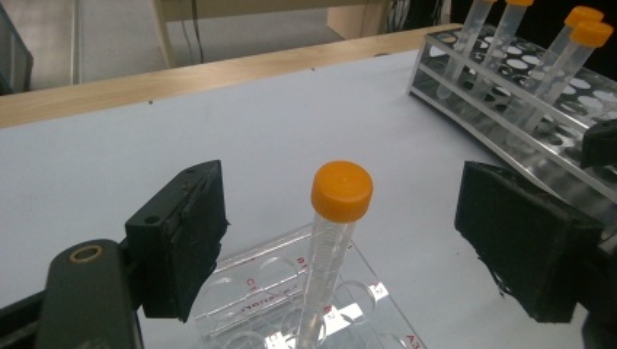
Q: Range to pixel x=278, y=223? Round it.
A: ~0.24 m
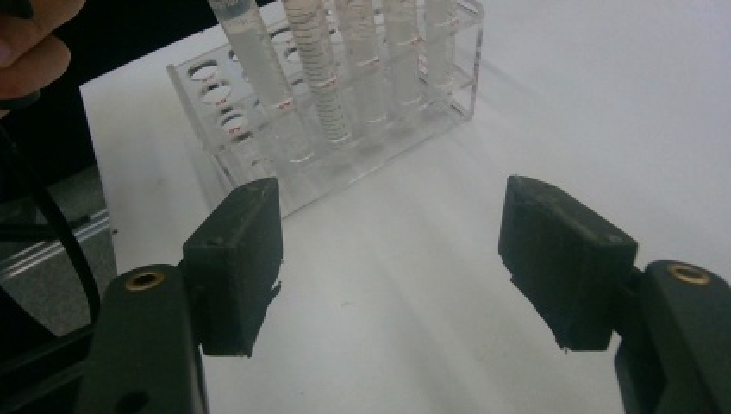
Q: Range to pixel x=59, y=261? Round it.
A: ~1.15 m
